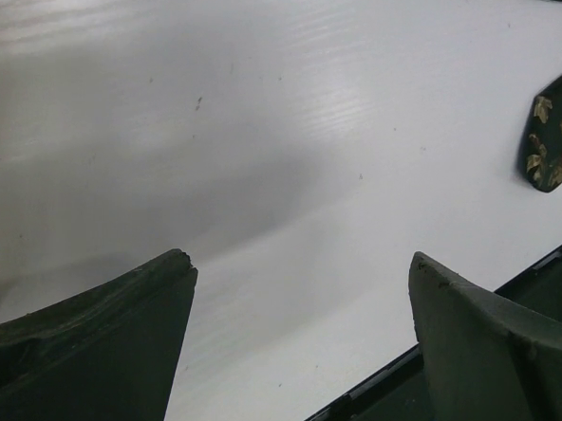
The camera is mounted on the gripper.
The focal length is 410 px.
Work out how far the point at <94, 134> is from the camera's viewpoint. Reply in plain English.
I'd estimate 15.1 centimeters.
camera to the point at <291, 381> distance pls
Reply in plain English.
Estimated at 23.2 centimeters.
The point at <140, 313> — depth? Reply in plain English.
Roughly 10.7 centimeters from the viewpoint.
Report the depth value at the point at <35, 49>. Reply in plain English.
About 13.6 centimeters.
